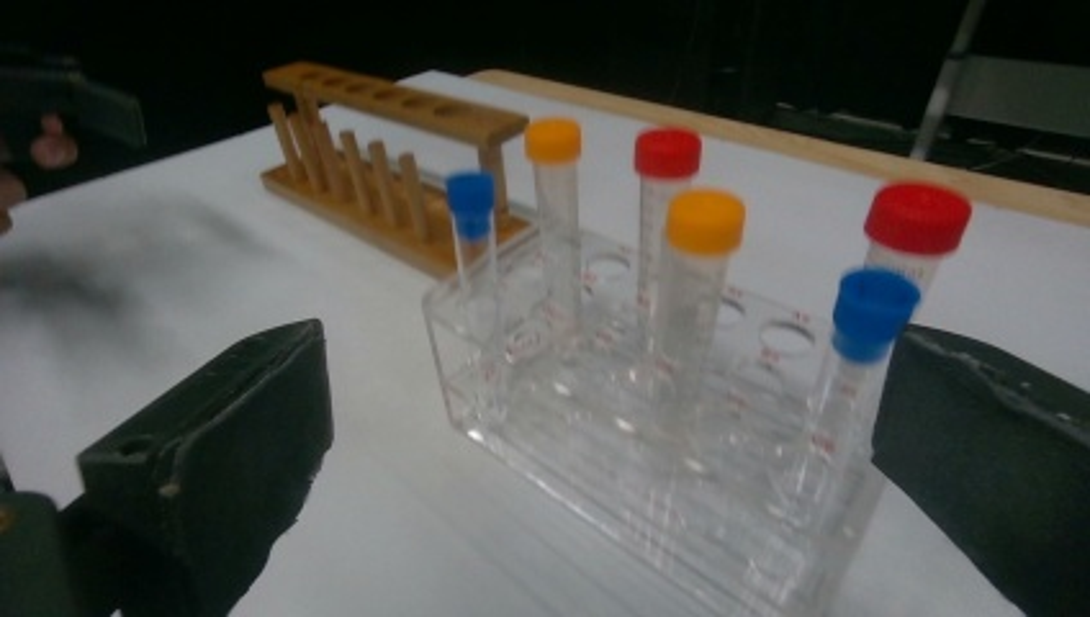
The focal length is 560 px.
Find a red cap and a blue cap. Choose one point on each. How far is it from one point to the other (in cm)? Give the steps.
Red cap: at (919, 219), depth: about 12.9 cm
Blue cap: at (880, 291), depth: about 12.6 cm
Difference across the image: about 2.0 cm
Depth difference = 12.9 - 12.6 = 0.3 cm
Straight-line distance = sqrt(difference across the image^2 + depth difference^2) = sqrt(2.0^2 + 0.3^2) = 2.0 cm
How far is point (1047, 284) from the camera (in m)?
0.304
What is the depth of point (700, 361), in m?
0.175
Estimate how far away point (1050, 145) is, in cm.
164.6
